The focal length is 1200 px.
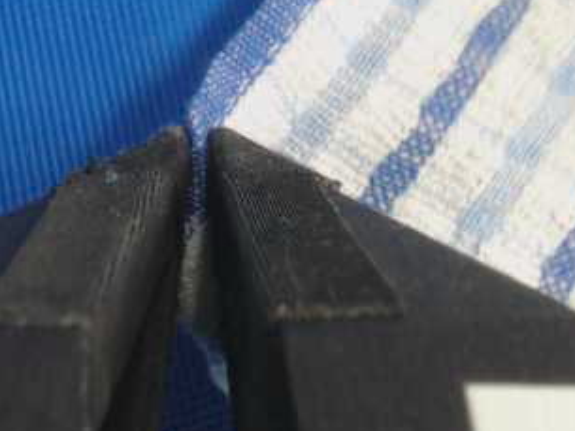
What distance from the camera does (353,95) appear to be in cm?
17.3

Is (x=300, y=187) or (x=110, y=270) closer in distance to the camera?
(x=110, y=270)

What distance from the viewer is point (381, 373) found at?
0.08 meters

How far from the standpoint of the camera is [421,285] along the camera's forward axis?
0.10 m

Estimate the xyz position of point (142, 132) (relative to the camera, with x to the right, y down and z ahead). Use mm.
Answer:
(-20, -12, 168)

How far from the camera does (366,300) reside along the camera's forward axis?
0.10m

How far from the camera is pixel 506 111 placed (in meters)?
0.18

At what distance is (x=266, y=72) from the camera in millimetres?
171

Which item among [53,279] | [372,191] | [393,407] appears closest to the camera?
[393,407]

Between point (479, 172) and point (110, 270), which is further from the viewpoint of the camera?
point (479, 172)

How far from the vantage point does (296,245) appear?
4.39 inches

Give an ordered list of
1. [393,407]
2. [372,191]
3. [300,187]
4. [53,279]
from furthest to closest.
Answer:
[372,191] → [300,187] → [53,279] → [393,407]

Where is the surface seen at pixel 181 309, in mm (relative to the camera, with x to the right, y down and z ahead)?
(-13, 12, 152)

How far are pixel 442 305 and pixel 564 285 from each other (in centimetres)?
7.8

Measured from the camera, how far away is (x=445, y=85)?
0.18 metres

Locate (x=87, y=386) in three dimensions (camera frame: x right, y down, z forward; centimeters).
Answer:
(-1.5, 1.3, 9.0)

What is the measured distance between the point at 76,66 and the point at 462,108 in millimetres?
56

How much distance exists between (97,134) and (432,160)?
0.156ft

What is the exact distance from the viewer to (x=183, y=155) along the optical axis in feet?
0.49

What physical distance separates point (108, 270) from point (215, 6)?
80 millimetres

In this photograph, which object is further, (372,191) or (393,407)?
(372,191)
